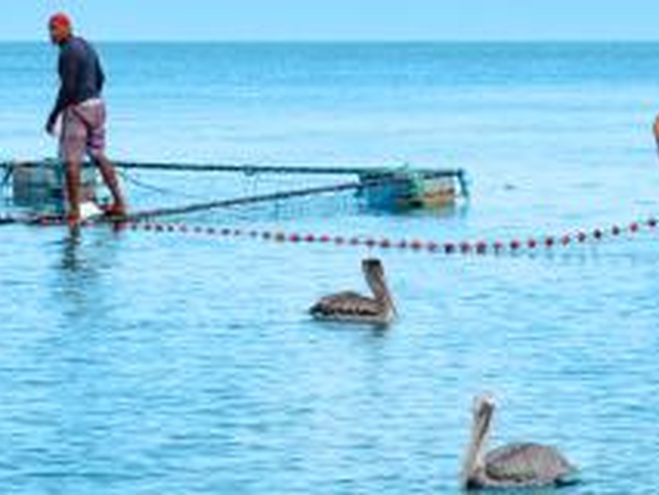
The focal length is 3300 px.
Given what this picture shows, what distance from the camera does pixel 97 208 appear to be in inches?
1616

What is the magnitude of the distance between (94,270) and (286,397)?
36.9ft

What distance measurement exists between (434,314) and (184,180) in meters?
27.0

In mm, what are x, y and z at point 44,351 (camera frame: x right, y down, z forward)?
(-2428, 887, 28533)

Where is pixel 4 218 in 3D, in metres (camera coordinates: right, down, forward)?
(-3.93, -0.36, 40.51)

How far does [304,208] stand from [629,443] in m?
24.3

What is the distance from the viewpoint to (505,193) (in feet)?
186

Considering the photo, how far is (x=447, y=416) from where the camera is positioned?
23.9 metres

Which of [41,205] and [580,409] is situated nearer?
[580,409]

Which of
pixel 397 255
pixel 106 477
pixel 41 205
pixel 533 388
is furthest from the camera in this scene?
pixel 41 205

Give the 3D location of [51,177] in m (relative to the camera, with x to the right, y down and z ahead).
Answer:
(-3.76, -0.94, 45.20)

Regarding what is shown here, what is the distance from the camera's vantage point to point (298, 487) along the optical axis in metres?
20.8

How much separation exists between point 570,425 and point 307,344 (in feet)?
17.8

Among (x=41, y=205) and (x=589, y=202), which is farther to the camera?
(x=589, y=202)

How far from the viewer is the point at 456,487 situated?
20531 millimetres

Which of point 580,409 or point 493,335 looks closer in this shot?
point 580,409

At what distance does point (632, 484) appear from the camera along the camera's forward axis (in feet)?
68.0

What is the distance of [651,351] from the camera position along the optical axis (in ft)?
92.5

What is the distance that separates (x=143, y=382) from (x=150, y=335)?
11.6ft

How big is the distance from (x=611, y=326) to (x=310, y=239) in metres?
9.70

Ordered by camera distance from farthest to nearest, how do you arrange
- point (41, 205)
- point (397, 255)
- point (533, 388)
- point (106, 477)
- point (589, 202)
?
1. point (589, 202)
2. point (41, 205)
3. point (397, 255)
4. point (533, 388)
5. point (106, 477)

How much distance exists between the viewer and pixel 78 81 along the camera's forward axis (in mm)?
38015

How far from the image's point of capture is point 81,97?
1508 inches
